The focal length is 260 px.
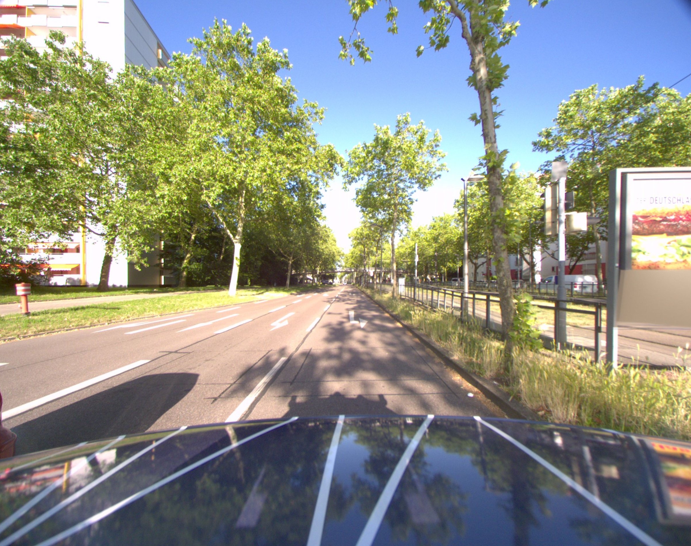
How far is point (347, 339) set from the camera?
7.53 metres

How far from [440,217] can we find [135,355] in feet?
138

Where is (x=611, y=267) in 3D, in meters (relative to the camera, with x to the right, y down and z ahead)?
(3.31, -0.07, 3.34)

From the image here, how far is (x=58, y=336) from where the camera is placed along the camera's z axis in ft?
28.5

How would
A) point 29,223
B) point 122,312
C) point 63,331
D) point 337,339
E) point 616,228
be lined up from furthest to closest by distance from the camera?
point 29,223 > point 122,312 > point 63,331 > point 337,339 > point 616,228

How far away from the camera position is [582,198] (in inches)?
818

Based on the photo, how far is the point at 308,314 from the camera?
44.4 ft

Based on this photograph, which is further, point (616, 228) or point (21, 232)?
point (21, 232)

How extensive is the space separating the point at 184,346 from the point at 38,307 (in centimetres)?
1213

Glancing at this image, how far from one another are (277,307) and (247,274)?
30.7 metres

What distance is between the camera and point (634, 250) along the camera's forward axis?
3.21m

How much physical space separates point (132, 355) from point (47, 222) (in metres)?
13.4

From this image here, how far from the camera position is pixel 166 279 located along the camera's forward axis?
4206 cm

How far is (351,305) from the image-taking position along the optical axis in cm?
1757

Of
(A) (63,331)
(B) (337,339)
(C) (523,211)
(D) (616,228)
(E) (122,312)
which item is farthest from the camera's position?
(E) (122,312)

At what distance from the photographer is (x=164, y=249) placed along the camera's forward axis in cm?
3538

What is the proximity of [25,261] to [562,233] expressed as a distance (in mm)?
24462

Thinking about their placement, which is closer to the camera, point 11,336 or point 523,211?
point 523,211

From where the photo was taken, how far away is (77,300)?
16066 mm

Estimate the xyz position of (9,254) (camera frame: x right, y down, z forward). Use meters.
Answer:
(-18.62, -1.03, 14.29)

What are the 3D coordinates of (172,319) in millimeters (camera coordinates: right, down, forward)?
(-8352, 2257, 12392)

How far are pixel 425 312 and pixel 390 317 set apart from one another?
4.82ft

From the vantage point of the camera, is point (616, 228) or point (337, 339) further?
point (337, 339)
